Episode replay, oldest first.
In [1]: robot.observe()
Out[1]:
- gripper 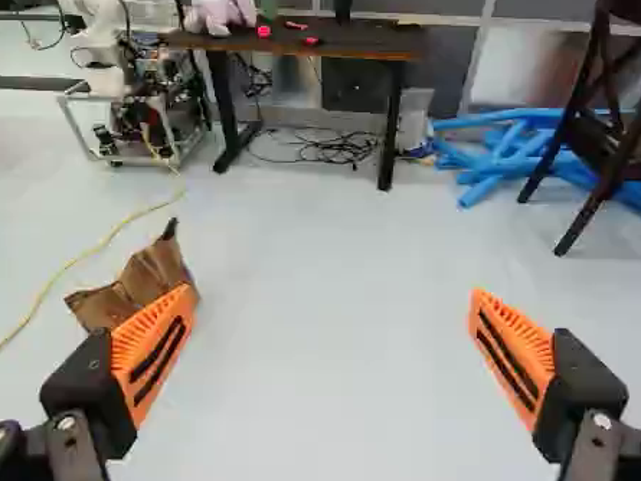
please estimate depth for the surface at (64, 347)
1.11m.
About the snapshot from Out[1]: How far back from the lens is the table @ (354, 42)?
1.39m.
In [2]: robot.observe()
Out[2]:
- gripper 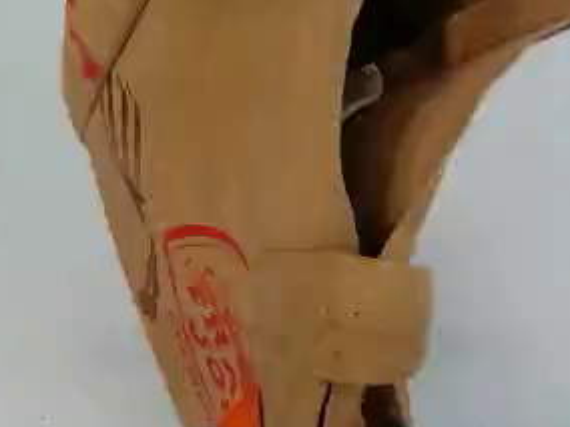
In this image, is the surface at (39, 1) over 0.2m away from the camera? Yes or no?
Yes.
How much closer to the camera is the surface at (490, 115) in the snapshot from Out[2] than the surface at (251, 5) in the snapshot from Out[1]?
0.95m.
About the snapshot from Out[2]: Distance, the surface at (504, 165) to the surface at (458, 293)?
0.13m.
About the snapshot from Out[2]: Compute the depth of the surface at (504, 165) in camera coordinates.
0.50m.
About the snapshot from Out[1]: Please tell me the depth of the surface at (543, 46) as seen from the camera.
1.62m.
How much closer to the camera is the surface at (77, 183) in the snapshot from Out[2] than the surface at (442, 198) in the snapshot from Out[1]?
1.10m.
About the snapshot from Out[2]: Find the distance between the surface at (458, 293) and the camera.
0.50m.
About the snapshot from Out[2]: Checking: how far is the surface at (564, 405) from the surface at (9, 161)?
0.65m.
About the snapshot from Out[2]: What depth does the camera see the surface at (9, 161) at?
0.53m.
